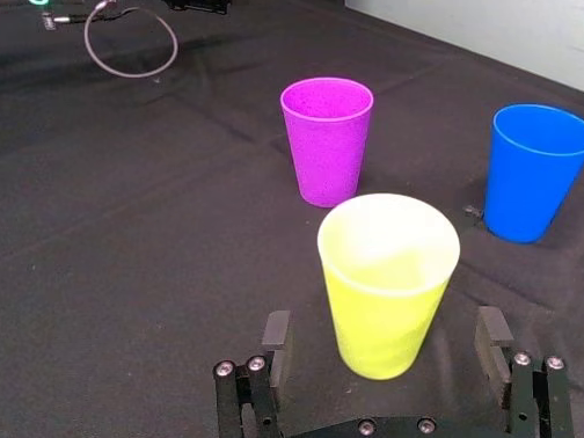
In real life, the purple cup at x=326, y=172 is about 0.095 m long.
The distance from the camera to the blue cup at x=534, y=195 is 0.288 m.
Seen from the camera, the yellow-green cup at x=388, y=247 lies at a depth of 0.239 m.
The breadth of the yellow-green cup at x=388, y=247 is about 0.057 m.
